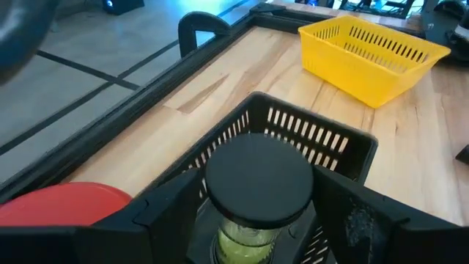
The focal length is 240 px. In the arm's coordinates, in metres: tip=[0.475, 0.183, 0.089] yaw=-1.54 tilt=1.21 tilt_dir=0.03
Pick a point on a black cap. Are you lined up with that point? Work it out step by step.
Black cap: pixel (256, 180)
Where the gripper would land if lowered vertically: (258, 175)
Error right in the image ≈ -0.001 m
Error up in the image ≈ -0.010 m
Image right, in the arm's axes = (cos(yaw), sin(yaw)) = (cos(-1.54), sin(-1.54)) = (0.031, -1.000)
Image up, in the arm's axes = (-sin(yaw), cos(yaw)) = (1.000, 0.031)
Move = error right × image right + error up × image up = -0.001 × (0.031, -1.000) + (-0.010) × (1.000, 0.031) = (-0.010, 0.001) m
Target = tip + move = (0.475, 0.183) + (-0.010, 0.001) = (0.465, 0.184) m
Distance to move = √((-0.010)² + 0.001²) = 0.010 m
Lined up (within 0.02 m)? 0.010 < 0.02, so yes
